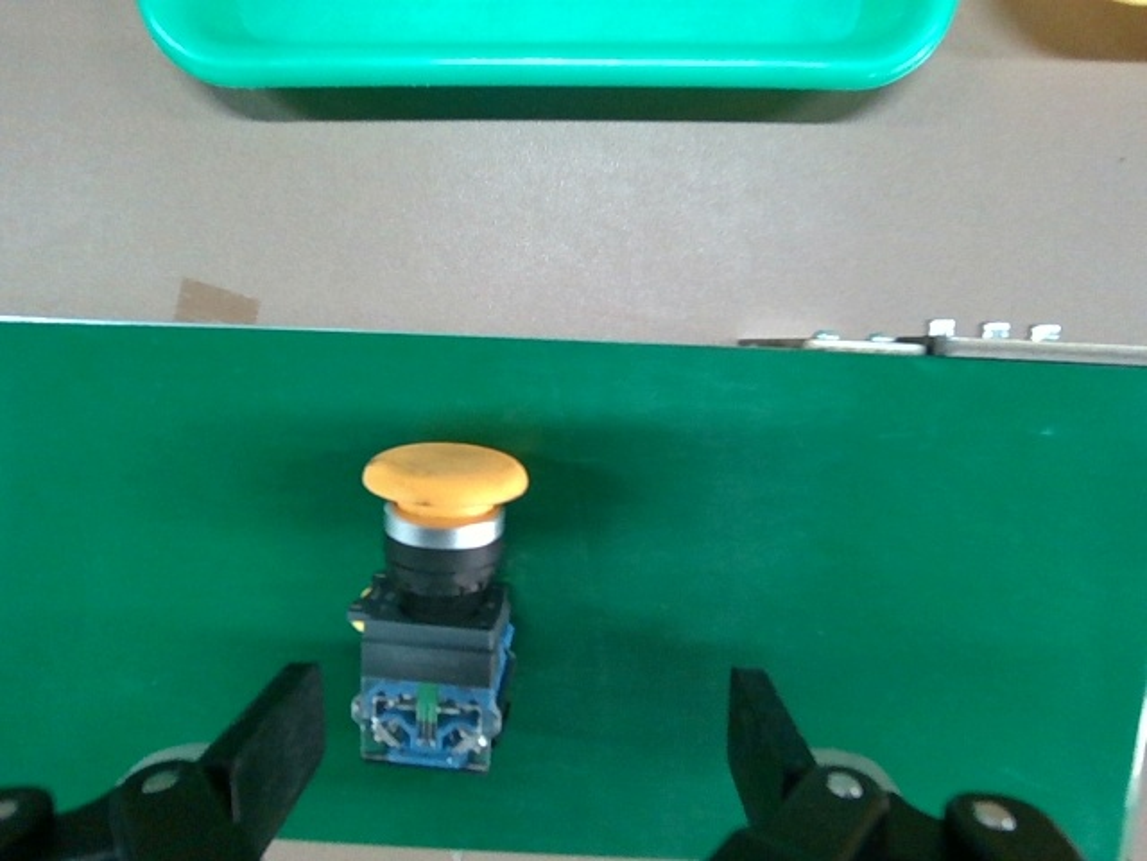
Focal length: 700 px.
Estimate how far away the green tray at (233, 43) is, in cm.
21.6
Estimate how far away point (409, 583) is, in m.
0.160
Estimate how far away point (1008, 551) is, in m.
0.187
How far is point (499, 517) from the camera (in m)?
0.169
